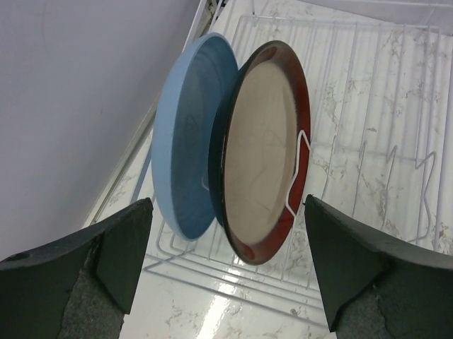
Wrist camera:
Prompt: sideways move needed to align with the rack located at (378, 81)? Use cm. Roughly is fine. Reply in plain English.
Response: In the left-right direction, the rack located at (378, 81) is displaced from the claw by 21 cm right.

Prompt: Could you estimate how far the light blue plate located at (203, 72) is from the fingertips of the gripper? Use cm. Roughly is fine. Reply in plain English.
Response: The gap from the gripper tips to the light blue plate located at (203, 72) is around 18 cm.

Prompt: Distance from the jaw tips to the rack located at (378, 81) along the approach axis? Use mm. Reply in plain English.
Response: The axial distance from the jaws to the rack located at (378, 81) is 256 mm.

